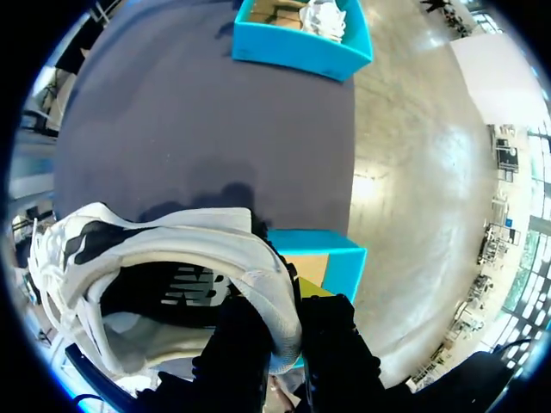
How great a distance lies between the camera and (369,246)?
1.544 metres

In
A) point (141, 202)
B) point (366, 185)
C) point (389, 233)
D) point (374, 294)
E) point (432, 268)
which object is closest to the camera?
point (141, 202)

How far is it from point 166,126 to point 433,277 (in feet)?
11.674

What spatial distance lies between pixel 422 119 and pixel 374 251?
5.511 ft

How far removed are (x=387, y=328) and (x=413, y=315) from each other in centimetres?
74.8

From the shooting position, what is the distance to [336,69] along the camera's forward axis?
33.2 centimetres

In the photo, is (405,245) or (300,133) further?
(405,245)

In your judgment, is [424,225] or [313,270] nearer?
[313,270]

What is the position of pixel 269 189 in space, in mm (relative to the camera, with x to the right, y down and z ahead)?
(-41, -48, 397)

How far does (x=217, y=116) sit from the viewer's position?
33.4 centimetres

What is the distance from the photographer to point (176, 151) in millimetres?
324

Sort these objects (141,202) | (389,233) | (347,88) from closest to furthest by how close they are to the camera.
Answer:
(141,202) < (347,88) < (389,233)

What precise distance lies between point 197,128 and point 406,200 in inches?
75.31

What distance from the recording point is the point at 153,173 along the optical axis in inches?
12.44

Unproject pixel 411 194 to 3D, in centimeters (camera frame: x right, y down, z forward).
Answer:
(132.9, -18.8, 160.4)

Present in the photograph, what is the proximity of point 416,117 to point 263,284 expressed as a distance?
2313 millimetres

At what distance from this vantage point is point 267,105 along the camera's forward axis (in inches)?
14.08

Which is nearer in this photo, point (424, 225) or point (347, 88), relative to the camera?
point (347, 88)

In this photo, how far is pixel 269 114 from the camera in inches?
14.32

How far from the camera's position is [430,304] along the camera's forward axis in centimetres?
242.0

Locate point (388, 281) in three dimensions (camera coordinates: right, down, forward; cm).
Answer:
(117.0, 81.2, 175.1)

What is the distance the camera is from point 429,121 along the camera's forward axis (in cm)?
155.0

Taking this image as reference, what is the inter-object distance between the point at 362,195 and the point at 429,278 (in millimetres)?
2175
